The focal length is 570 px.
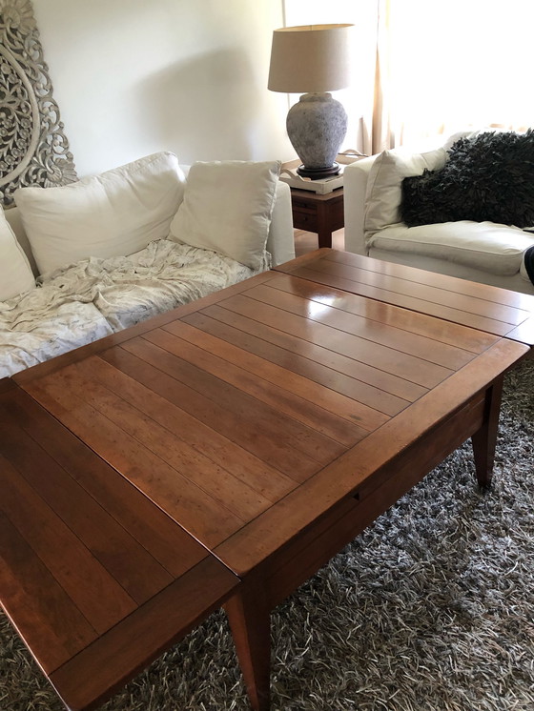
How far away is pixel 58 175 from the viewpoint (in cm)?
274

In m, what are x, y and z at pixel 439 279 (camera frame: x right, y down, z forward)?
(0.59, -0.26, 1.98)

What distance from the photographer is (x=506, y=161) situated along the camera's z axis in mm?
2453

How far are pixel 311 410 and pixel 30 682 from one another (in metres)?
0.90

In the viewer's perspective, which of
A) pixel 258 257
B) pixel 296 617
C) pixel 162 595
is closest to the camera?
pixel 162 595

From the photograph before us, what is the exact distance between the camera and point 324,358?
1.56 m

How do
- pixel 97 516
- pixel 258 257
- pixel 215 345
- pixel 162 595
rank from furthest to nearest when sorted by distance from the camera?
pixel 258 257, pixel 215 345, pixel 97 516, pixel 162 595

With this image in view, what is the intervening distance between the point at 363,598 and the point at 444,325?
2.57 feet

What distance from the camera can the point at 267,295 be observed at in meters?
1.97

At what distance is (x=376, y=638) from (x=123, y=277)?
5.62ft

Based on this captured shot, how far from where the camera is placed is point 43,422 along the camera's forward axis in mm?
1404

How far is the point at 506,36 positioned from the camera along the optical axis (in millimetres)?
3215

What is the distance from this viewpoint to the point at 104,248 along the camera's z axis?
8.52ft

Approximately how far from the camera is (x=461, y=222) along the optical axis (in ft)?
8.38

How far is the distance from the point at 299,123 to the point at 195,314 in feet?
5.53

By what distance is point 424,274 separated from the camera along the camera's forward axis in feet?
6.70

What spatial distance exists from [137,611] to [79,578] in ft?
0.44

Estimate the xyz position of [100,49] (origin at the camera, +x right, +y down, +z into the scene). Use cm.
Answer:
(-81, -149, 280)

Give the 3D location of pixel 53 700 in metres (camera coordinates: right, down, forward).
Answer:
(-0.48, 0.77, 1.28)

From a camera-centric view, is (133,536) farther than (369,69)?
No

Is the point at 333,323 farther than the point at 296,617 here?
Yes

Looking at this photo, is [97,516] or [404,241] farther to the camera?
[404,241]

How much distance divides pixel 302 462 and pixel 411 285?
0.98 metres
